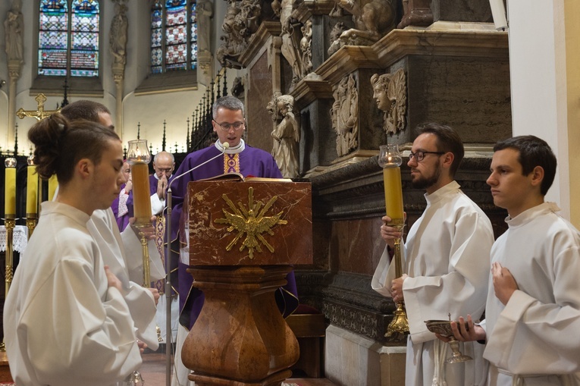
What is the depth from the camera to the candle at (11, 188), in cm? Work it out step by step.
Edges: (10, 157), (10, 218)
True size across the line of sight ≈ 39.3 cm
Size in pixels = 218 − 157 = 61 px
Focal length ≈ 720 px
Distance = focal length × true size / size in pixels = 720 × 39.3 / 61 = 463.9 cm
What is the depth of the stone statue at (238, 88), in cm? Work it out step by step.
Edges: (241, 77), (235, 96)
True size across the line of sight ≈ 33.7 cm
Size in pixels = √((241 − 235)² + (96 − 77)²) = 20 px
Distance = focal length × true size / size in pixels = 720 × 33.7 / 20 = 1213.2 cm
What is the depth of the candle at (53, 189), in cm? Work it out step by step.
Edges: (53, 175), (52, 199)
True size across the line of sight ≈ 14.7 cm
Size in pixels = √((53 − 52)² + (199 − 175)²) = 24 px
Distance = focal length × true size / size in pixels = 720 × 14.7 / 24 = 441.0 cm
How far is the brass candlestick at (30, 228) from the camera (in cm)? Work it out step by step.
Edges: (28, 213), (28, 240)
True size across the line of sight ≈ 18.3 cm
Size in pixels = 240 − 213 = 27 px
Distance = focal length × true size / size in pixels = 720 × 18.3 / 27 = 488.0 cm
